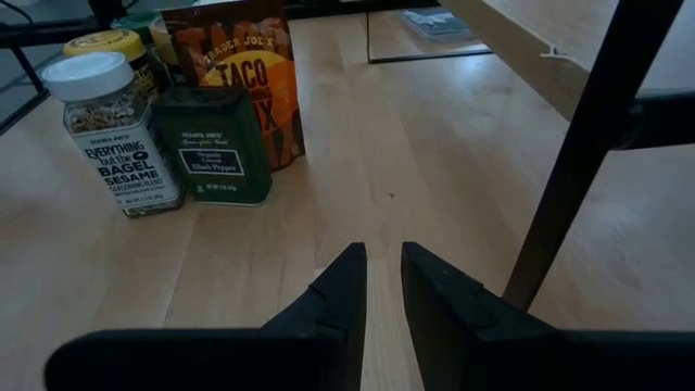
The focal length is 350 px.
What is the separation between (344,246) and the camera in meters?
0.233

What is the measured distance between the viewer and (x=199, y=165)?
0.243 meters

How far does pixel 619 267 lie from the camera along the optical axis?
0.208 m

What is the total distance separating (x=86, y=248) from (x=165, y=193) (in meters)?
0.065

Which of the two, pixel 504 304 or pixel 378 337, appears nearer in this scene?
pixel 504 304

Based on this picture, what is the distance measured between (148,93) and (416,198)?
214mm

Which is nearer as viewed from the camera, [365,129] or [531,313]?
[531,313]

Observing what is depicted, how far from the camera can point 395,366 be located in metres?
0.174

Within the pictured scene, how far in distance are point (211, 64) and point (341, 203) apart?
0.444ft

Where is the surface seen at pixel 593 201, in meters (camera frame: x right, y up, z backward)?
(0.175, -0.003, -0.250)

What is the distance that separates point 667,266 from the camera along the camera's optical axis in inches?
8.14

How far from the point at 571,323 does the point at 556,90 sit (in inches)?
6.08

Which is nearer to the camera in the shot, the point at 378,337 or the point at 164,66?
the point at 378,337

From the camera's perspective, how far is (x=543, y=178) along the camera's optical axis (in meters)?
0.271

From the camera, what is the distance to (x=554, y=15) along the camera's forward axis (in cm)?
10.0

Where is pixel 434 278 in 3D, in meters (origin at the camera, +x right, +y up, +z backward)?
(0.019, -0.018, -0.078)

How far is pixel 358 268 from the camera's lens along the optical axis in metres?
0.084

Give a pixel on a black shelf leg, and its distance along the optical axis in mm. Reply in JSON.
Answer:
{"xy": [575, 163], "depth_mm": 73}
